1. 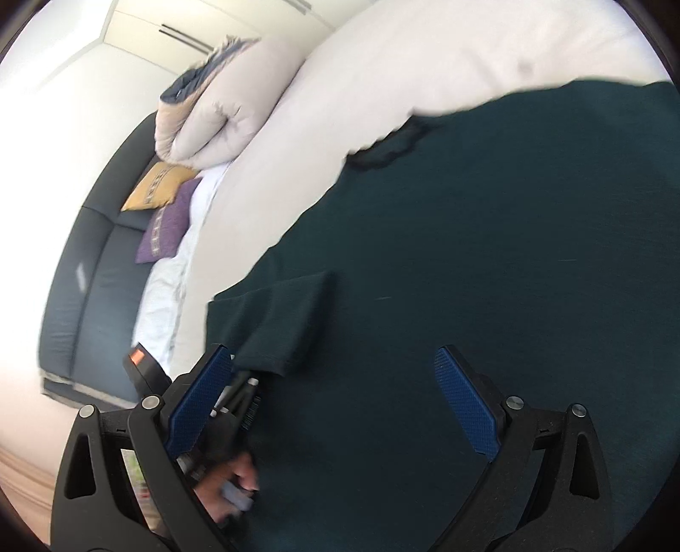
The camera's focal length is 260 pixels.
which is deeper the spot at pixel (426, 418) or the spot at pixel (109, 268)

the spot at pixel (109, 268)

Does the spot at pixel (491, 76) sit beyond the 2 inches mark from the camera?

yes

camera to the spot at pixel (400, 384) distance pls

5.4 inches

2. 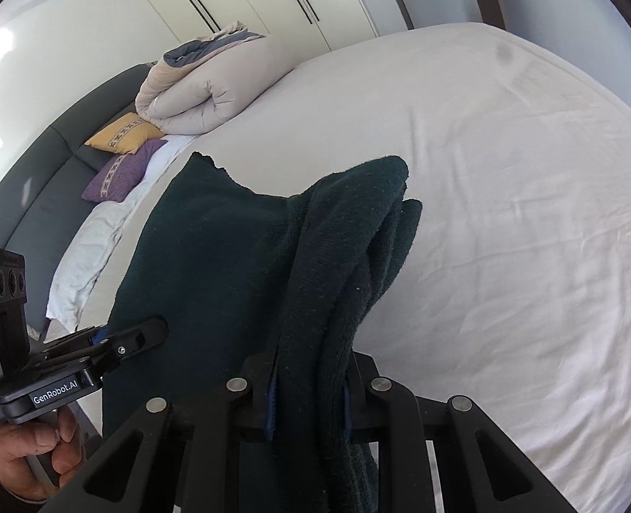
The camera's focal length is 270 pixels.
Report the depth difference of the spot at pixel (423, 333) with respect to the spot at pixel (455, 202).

-2.5 inches

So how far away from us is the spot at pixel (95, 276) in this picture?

26.5 inches

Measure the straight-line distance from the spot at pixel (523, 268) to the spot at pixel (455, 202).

4.7 inches

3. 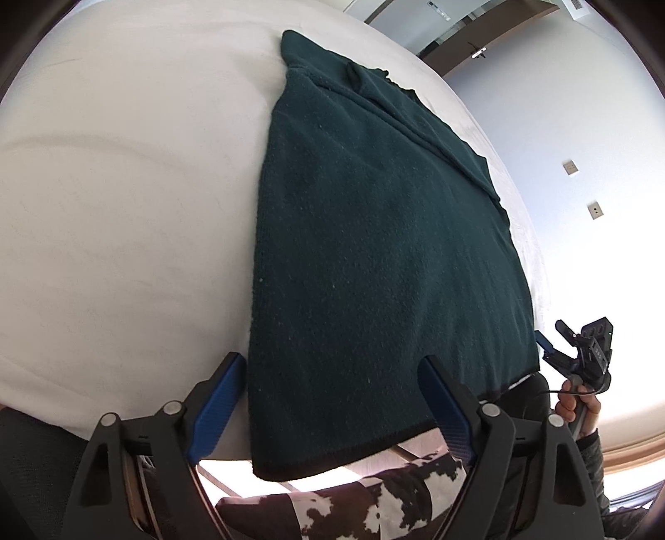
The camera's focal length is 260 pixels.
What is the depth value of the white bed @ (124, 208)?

3.6 inches

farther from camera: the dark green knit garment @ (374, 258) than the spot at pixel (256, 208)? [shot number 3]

yes

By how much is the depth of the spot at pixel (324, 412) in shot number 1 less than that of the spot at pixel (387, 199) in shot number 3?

1.1 inches

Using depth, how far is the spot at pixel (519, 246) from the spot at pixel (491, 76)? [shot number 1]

5.8 inches

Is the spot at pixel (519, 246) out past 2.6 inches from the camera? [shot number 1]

yes

